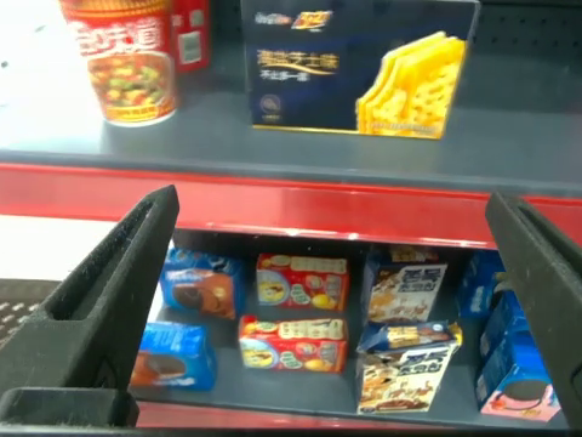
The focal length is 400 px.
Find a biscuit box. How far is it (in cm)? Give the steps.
Location: (355, 60)
Edges: (246, 69), (460, 69)
Size in the image = 460 − 246 = 214 px
Real size ≈ 15.2 cm
Depth = focal length × real size / size in the image = 400 × 15.2 / 214 = 28.4 cm
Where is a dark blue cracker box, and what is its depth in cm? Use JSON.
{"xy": [175, 364], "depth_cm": 51.7}
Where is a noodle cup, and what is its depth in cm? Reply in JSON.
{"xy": [121, 28], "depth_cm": 27.1}
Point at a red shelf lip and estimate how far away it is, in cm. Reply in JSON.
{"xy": [232, 204], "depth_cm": 27.8}
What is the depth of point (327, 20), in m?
0.264
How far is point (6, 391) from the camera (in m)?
0.062
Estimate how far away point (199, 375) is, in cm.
53.2
